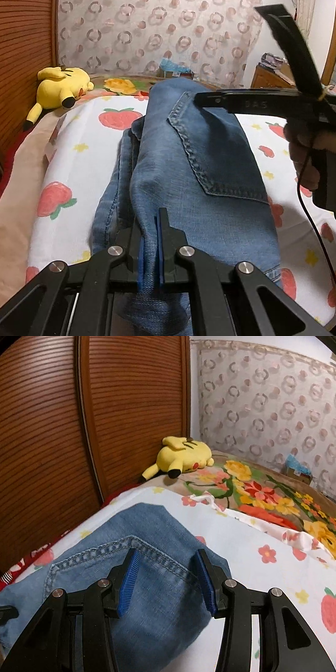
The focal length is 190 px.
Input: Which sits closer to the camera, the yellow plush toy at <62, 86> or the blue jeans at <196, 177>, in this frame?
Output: The blue jeans.
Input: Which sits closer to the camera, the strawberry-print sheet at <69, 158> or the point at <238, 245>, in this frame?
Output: The point at <238, 245>.
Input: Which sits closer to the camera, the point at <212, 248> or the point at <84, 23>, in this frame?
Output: The point at <212, 248>.
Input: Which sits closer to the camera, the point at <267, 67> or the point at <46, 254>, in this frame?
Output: The point at <46, 254>.
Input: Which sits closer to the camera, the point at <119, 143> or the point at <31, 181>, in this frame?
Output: The point at <119, 143>.
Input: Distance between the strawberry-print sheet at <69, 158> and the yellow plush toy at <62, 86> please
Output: About 60.7 cm.
